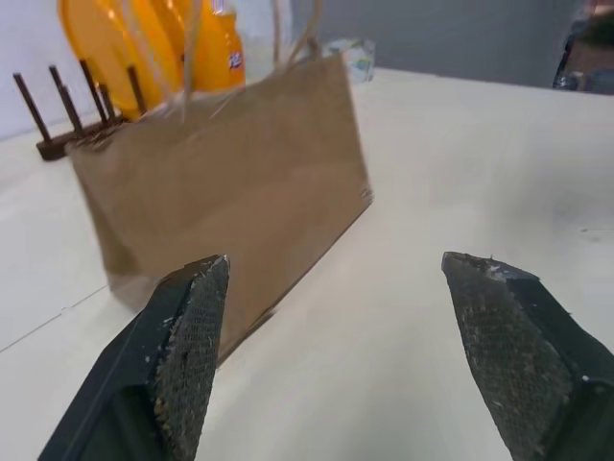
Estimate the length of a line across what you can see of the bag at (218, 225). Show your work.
Real size ≈ 20.8 cm
Edge pixels: (104, 268), (366, 170)
Apparent size = √((366 − 104)² + (268 − 170)²) = 280 px
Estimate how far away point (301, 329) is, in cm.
22.1
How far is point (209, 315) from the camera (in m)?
0.085
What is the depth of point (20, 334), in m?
0.228
